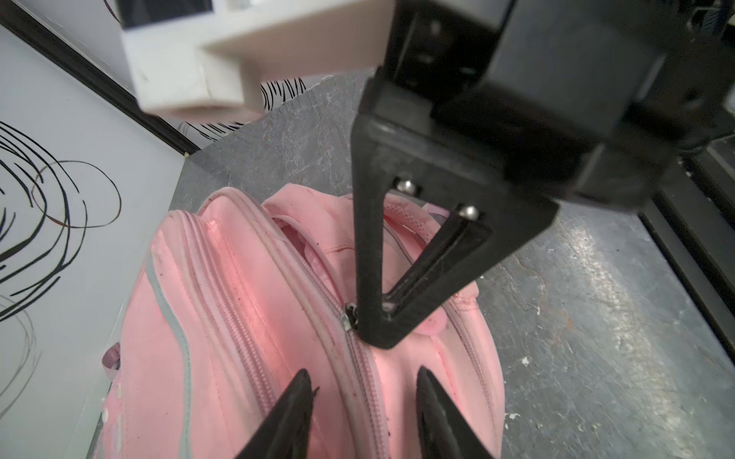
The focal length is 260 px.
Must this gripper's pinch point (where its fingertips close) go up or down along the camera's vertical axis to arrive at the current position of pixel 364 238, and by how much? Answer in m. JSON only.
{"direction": "up", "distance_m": 0.049}

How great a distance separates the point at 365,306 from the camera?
100 mm

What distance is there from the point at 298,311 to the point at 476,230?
8.2 cm

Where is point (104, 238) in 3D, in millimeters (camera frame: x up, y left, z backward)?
(-8, 491, -482)

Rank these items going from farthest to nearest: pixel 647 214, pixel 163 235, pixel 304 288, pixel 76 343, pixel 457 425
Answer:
pixel 76 343, pixel 647 214, pixel 163 235, pixel 304 288, pixel 457 425

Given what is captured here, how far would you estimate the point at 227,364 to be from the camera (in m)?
0.114

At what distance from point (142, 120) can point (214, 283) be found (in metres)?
0.667

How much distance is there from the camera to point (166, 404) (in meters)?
0.133

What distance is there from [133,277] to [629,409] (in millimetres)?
720

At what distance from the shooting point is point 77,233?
17.77 inches

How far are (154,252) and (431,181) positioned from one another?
0.171 meters

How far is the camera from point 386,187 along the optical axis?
0.254 feet

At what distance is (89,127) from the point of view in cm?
50.3

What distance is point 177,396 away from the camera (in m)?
0.131

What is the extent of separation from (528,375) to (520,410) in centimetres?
2.5

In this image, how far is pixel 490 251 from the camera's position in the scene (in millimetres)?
85

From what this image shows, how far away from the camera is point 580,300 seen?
0.206m

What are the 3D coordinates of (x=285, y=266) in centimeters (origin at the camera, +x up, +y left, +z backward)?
(-1.6, 4.0, -13.0)

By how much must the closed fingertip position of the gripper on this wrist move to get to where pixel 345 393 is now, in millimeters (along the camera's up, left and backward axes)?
(-7, 7, -5)

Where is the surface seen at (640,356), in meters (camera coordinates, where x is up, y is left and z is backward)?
(-0.081, -0.194, -0.181)

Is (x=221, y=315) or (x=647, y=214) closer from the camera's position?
(x=221, y=315)

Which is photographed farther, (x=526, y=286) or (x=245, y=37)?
(x=526, y=286)

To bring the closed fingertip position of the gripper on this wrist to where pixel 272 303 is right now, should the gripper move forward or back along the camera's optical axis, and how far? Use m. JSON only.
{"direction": "forward", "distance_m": 0.033}

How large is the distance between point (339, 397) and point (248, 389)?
0.127 ft

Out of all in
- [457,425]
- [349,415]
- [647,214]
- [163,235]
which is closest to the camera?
[457,425]

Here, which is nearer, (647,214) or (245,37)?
(245,37)

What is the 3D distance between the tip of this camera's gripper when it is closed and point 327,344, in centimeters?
2.0
